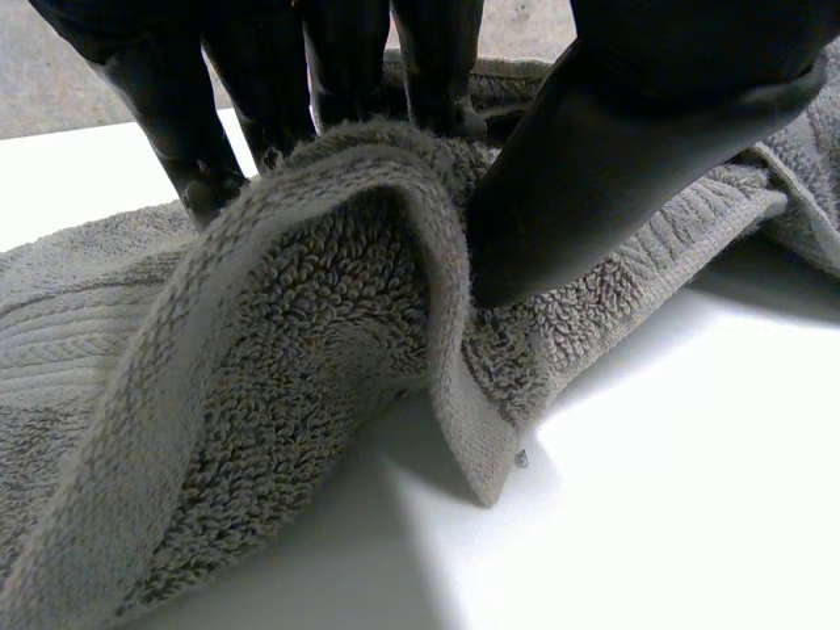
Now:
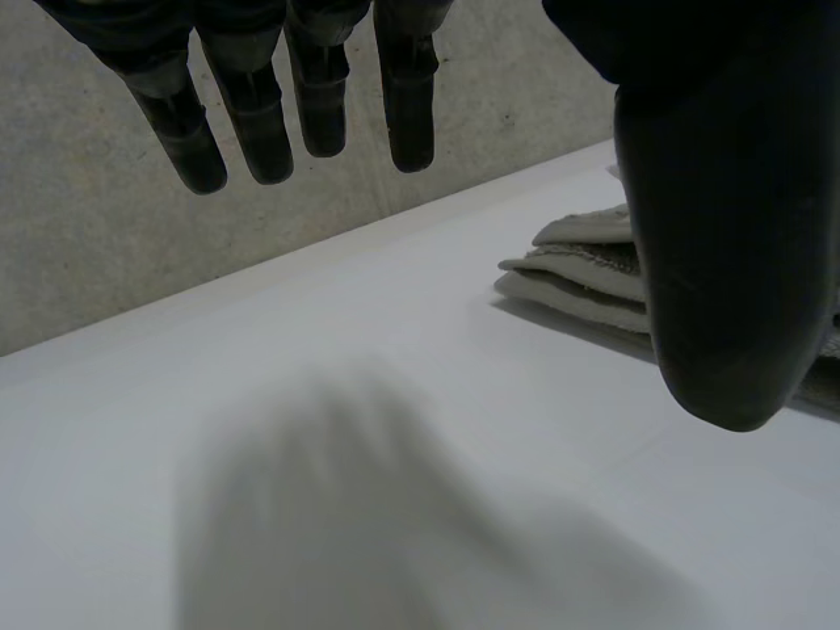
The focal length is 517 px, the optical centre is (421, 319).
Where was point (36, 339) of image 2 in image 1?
[14, 132]
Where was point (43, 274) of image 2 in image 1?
[24, 68]
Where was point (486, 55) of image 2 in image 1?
out of view
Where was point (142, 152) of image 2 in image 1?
out of view
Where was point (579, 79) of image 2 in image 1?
out of view
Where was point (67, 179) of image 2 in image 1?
out of view
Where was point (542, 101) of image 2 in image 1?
out of view
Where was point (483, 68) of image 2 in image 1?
out of view
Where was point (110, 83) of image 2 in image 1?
out of view
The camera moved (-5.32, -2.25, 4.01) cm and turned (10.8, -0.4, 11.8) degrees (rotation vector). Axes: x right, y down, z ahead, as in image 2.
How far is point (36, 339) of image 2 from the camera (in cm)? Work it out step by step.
Same point in image 1: (14, 132)
Lens distortion: small
With the camera's turn undone = (14, 132) rotated by (-10.8, 0.4, -11.8) degrees = (15, 318)
Disparity in x = 15 - 36 = -21 px
Pixels from centre = 15 - 421 = -406 px
Depth = (focal length * move right - pixels from centre * move ahead) / disparity = (517 * (-5.32) - (-406) * 4.01) / (-21) = (-2750.44 - (-1628.06)) / (-21) = -1122.38 / (-21) = 53.4 cm
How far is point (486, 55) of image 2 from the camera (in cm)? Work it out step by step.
Same point in image 1: out of view, so can't triangulate
Depth by eye ≈ 68.5 cm
